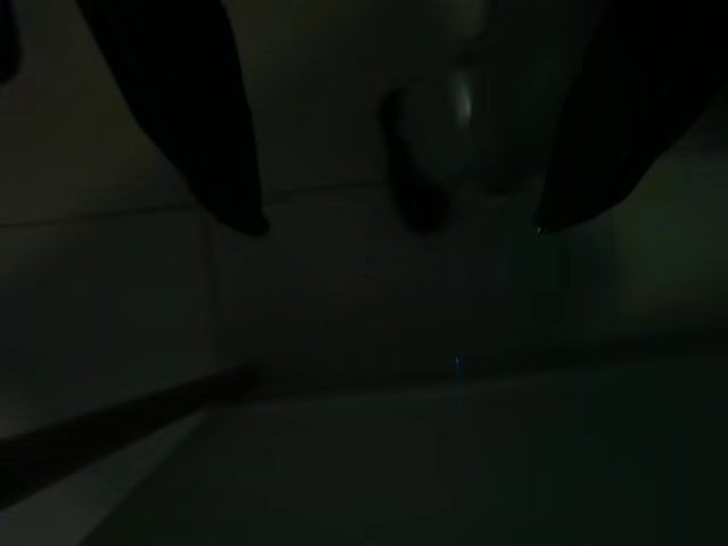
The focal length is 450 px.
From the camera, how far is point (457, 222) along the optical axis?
1.838 ft

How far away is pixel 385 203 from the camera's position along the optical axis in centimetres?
57.3

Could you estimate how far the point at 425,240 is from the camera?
1.874ft

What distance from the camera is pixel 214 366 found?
60.2cm
